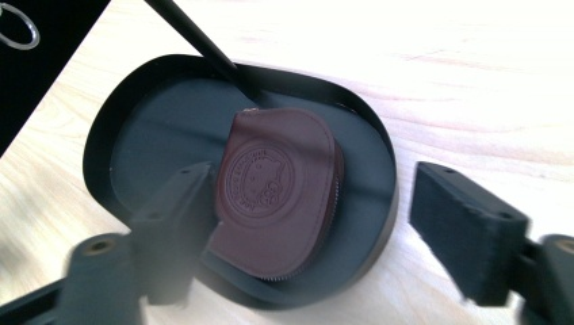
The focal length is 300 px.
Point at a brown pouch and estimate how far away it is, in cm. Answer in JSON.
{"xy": [279, 178], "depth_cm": 18.8}
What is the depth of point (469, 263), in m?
0.072
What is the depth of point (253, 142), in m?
0.203
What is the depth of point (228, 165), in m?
0.206
